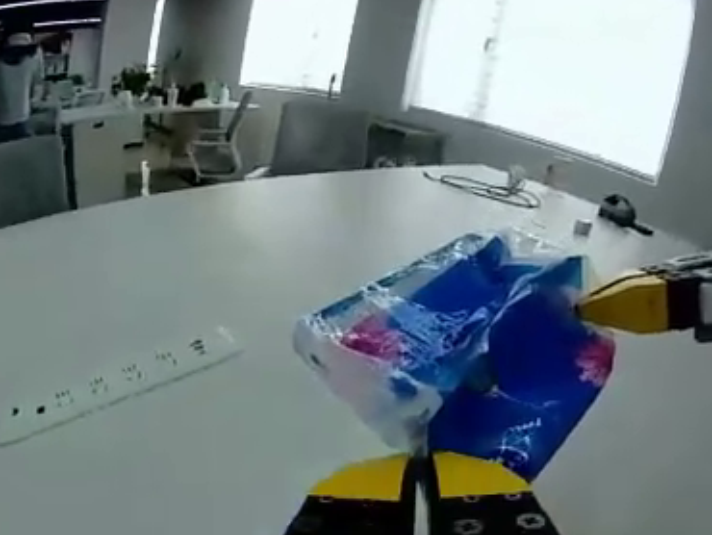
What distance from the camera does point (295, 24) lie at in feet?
11.03

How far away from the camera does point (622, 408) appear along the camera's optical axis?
379 mm

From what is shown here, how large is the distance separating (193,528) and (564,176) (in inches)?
70.22

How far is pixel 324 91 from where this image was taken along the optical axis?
324.3 centimetres

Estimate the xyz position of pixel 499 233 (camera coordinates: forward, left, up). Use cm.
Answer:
(20.6, -7.6, 1.8)

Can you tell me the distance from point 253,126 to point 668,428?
417.1 cm

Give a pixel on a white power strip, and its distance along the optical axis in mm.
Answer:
[122, 383], 348 mm

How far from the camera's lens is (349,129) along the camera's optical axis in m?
1.98

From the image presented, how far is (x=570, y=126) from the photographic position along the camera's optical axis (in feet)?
6.35

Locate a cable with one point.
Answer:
(476, 187)

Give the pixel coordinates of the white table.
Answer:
(81, 491)

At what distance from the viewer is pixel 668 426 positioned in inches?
13.60

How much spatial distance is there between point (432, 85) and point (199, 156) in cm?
163.2

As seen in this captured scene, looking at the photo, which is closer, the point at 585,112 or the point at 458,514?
the point at 458,514

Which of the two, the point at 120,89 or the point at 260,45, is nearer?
the point at 120,89

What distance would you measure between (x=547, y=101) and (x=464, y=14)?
0.83m

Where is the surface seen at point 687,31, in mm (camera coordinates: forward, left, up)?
(1282, -1631, 1256)

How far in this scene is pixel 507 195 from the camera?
4.288 ft

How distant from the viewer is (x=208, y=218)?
0.77 meters

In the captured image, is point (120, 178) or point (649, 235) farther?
point (120, 178)
